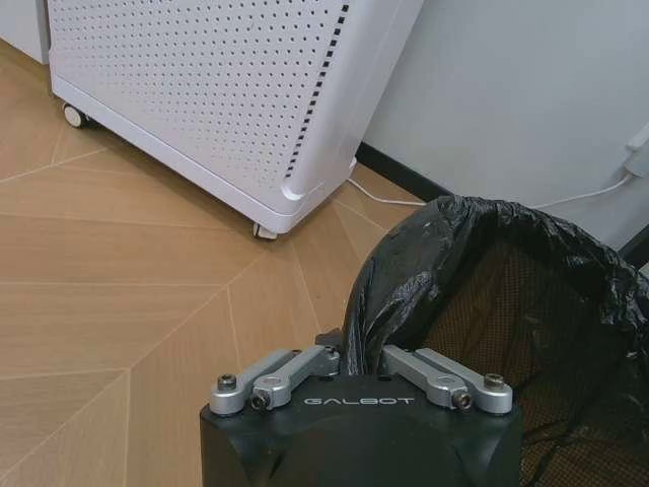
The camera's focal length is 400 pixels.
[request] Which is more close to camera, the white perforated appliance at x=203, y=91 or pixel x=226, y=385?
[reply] Pixel x=226, y=385 is closest.
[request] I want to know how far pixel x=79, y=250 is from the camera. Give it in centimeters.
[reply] Its depth is about 60.7 centimeters.
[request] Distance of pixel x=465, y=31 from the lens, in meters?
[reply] The depth is 0.882 meters.
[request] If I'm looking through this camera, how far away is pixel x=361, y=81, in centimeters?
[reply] Roughly 61.3 centimeters from the viewpoint.
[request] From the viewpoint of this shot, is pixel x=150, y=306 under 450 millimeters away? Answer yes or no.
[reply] no
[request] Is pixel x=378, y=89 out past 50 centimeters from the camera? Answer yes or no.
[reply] yes
